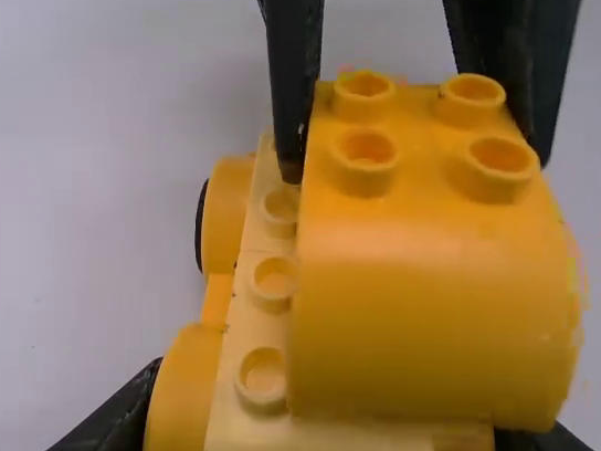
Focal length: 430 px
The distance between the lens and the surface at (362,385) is 5.3 cm.
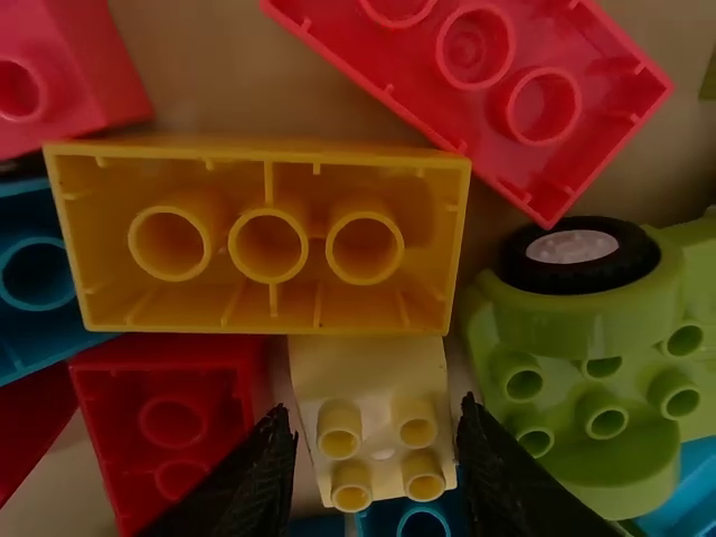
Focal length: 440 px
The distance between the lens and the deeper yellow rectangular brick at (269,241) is 8.1 cm.
